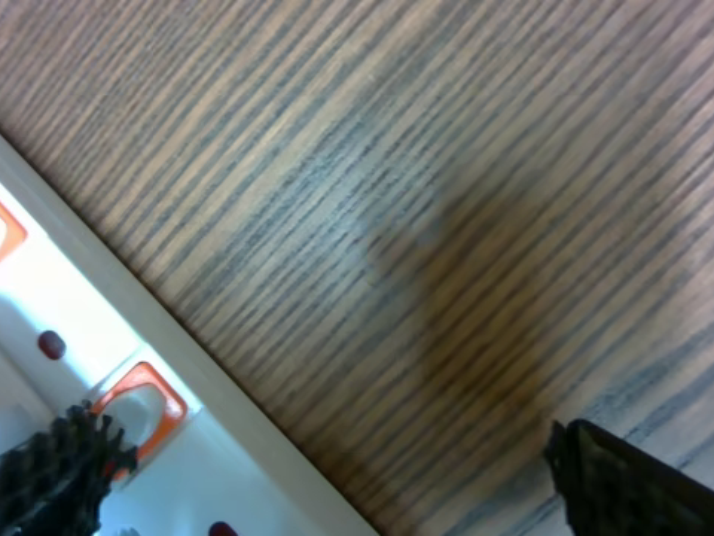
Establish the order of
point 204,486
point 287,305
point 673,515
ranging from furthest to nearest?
1. point 287,305
2. point 204,486
3. point 673,515

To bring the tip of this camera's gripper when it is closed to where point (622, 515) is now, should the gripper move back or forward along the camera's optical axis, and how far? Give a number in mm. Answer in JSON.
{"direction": "back", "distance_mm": 17}

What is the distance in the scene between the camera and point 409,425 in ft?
0.386

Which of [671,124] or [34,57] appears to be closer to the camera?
[671,124]

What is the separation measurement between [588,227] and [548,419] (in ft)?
0.147

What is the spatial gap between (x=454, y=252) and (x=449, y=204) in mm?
11

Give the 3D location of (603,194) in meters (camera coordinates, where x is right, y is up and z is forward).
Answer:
(0.055, 0.016, 0.110)

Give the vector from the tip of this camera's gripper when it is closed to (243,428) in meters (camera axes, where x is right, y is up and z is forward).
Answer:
(-0.022, -0.002, 0.014)

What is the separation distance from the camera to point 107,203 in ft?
0.420

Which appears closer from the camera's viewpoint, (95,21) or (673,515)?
(673,515)

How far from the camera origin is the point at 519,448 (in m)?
0.114

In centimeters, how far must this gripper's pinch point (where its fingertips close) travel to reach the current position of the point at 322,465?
3.0

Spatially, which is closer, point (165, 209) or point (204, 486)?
point (204, 486)

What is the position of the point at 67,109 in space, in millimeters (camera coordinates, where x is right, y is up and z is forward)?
(-80, 44, 129)

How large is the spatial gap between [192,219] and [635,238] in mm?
106

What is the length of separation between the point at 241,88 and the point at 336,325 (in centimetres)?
6.4

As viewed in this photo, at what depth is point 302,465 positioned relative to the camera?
11.6cm

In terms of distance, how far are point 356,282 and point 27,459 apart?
7.3cm

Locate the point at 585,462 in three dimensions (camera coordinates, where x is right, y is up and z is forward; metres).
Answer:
(0.041, -0.035, 0.088)

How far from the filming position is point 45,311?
0.105m

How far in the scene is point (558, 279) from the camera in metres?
0.111

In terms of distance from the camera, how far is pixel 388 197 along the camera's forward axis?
0.382ft

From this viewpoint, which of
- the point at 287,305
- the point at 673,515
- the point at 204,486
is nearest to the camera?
the point at 673,515

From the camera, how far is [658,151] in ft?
0.353

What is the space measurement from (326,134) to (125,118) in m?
0.056

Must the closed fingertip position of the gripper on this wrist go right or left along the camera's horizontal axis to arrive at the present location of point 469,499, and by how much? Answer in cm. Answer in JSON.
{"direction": "right", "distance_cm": 3.0}

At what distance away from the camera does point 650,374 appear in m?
0.110
